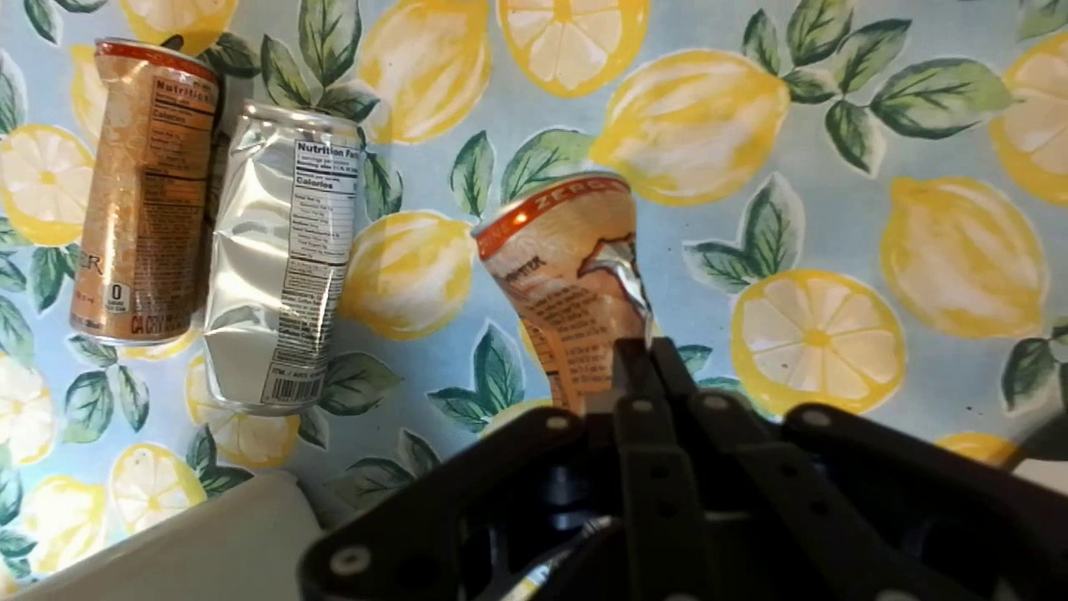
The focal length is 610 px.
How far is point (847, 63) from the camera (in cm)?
27.5
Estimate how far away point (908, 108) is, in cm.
27.2
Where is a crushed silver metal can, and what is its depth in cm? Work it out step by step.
Position in the image: (272, 258)
Edge pixels: (257, 414), (305, 111)
Size in pixels = √((305 − 257)² + (414 − 111)²) = 307 px
Real size ≈ 15.3 cm
Distance from the camera = focal length × real size ÷ size in pixels = 610 × 15.3 ÷ 307 = 30.4 cm
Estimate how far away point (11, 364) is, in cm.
41.2
